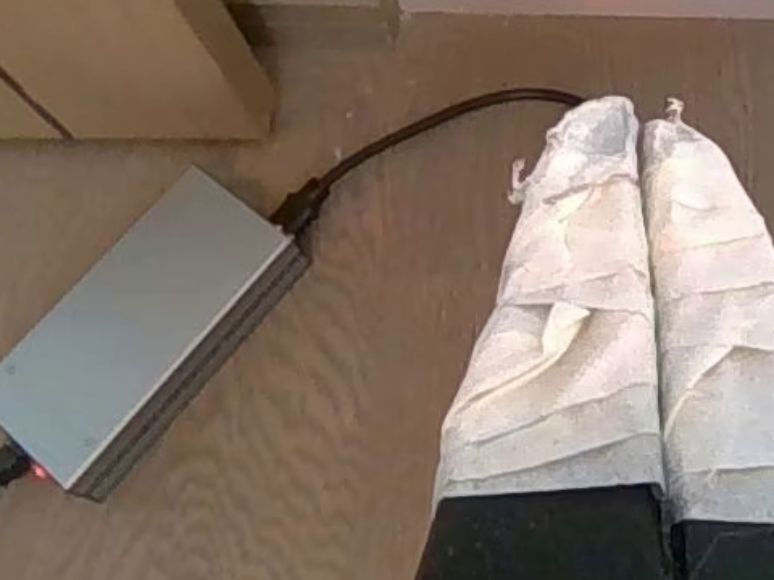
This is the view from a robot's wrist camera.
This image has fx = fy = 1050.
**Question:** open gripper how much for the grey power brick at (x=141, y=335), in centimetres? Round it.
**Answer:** Probably around 11 centimetres.

